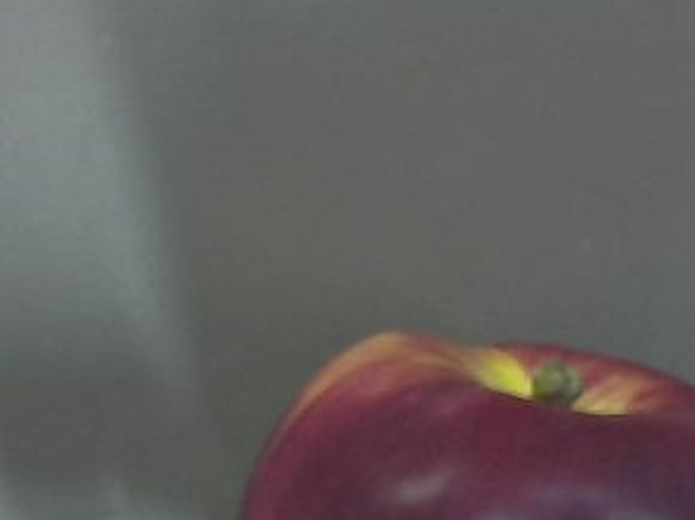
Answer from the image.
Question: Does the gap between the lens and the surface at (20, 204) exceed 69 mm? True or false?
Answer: True

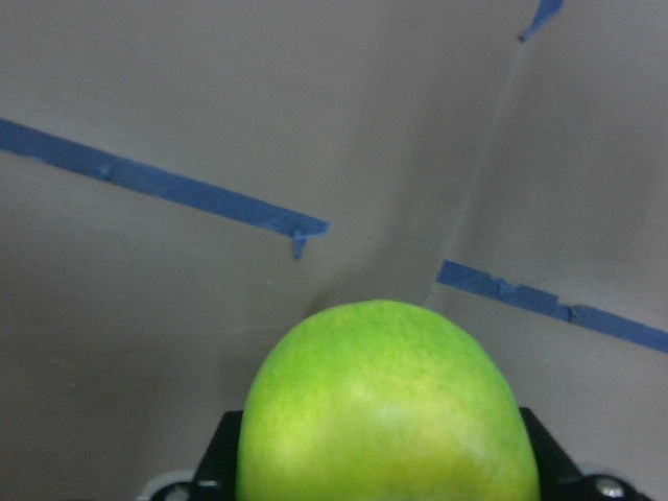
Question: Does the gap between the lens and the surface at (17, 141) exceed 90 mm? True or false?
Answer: True

